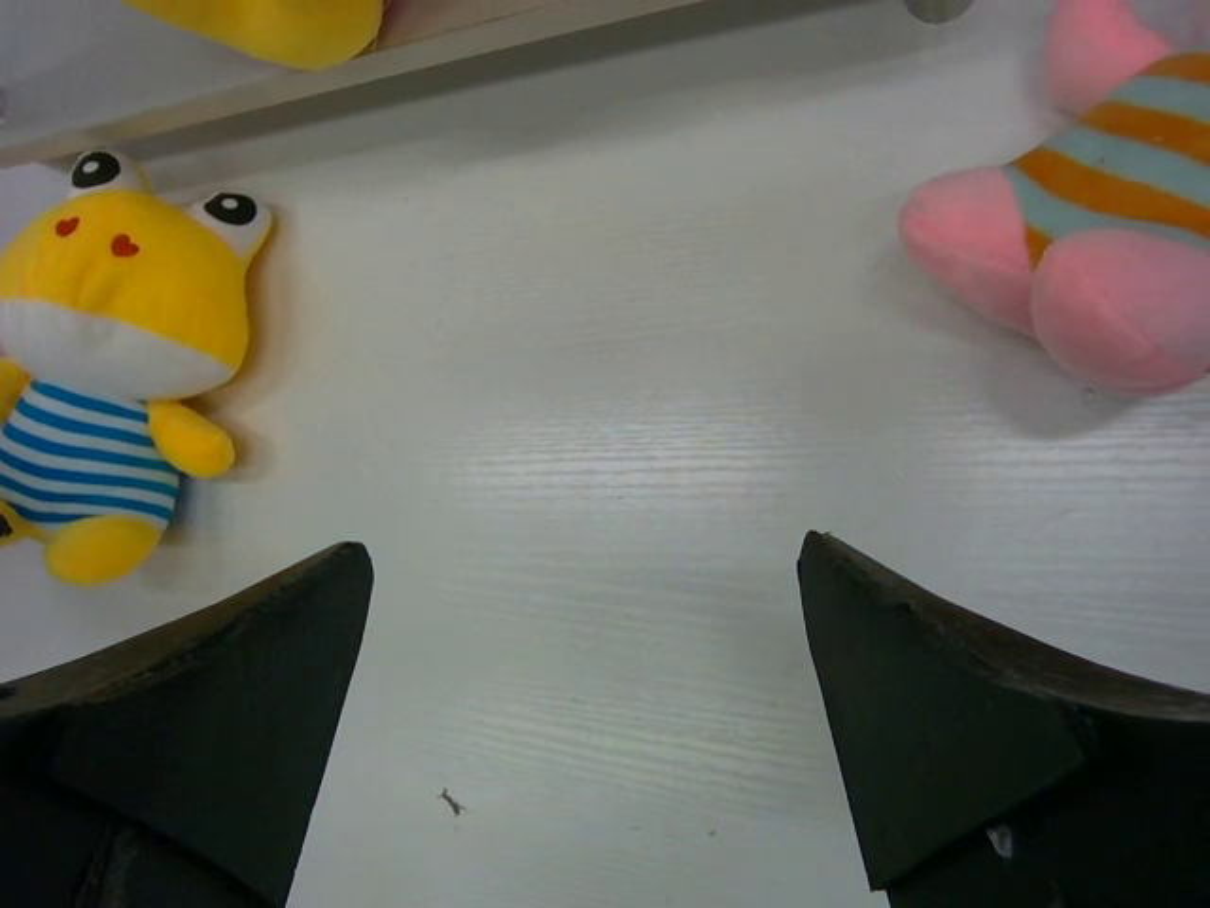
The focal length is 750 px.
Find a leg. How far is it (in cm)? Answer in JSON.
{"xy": [1120, 294], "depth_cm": 16.8}
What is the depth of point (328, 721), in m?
0.13
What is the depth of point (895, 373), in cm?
26.4
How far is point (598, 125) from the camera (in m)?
0.32
